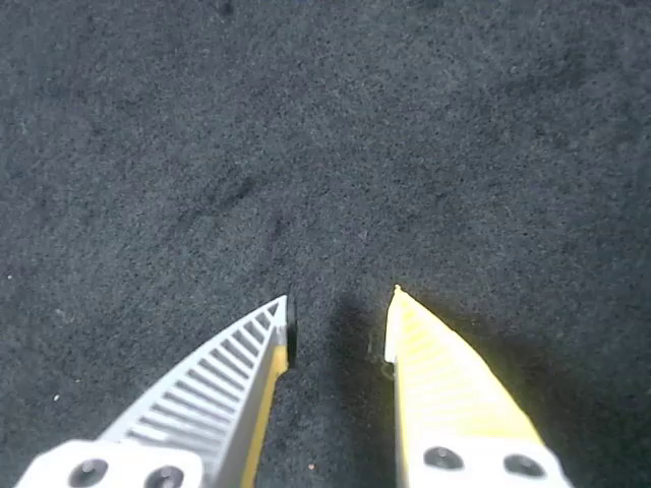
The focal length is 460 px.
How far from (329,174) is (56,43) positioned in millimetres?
117

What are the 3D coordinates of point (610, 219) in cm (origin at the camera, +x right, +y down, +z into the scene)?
(8.1, -0.5, 12.7)

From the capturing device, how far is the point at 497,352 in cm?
12.9

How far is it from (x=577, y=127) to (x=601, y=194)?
0.066 feet

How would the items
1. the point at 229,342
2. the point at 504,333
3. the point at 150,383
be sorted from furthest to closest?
1. the point at 150,383
2. the point at 504,333
3. the point at 229,342

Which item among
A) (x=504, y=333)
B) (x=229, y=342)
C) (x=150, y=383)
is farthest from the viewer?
(x=150, y=383)

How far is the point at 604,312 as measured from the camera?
12.5 centimetres

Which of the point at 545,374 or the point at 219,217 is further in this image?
the point at 219,217

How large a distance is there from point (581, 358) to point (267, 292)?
3.54 inches

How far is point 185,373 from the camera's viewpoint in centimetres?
9.8

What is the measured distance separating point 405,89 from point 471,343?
7.8cm

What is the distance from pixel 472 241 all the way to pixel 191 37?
115mm

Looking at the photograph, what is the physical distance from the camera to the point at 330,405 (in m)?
0.14

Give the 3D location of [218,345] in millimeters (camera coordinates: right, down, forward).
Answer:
(-22, 25, 108)

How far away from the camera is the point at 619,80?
13.1 cm

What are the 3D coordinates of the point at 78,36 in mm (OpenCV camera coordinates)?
(-86, -74, 170)

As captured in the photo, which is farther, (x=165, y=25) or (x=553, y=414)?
(x=165, y=25)

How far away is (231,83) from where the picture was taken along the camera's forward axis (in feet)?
0.51

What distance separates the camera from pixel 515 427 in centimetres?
8.1

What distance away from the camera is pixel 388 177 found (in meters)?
0.14

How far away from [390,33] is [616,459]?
5.37 inches

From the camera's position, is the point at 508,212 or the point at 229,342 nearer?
the point at 229,342

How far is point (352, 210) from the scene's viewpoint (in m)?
0.14
